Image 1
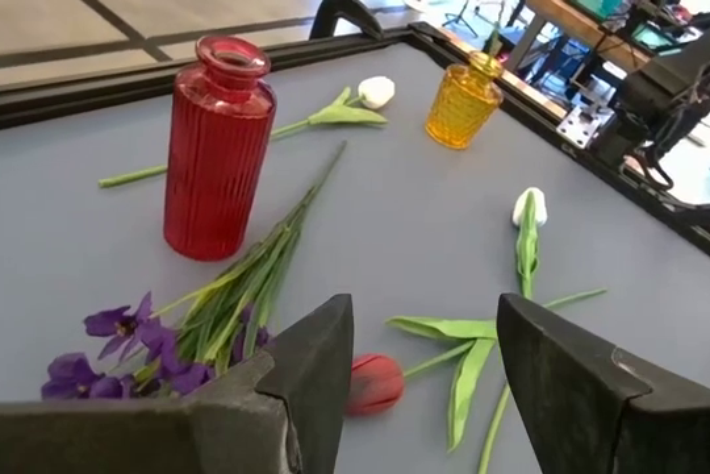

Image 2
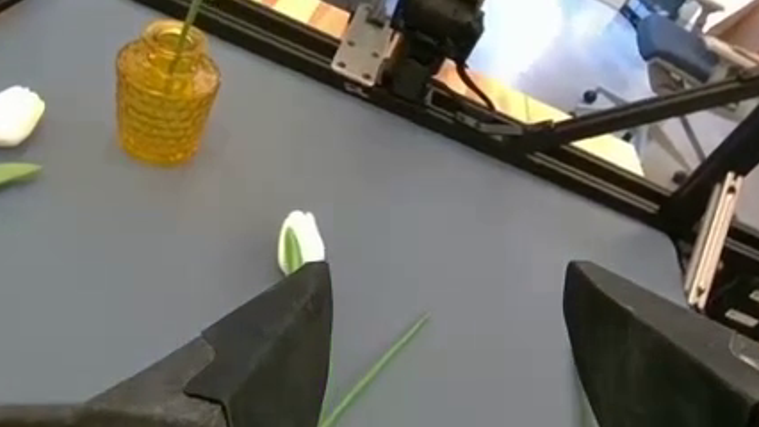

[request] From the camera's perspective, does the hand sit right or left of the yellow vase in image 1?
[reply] Left.
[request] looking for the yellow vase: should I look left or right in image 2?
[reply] Left.
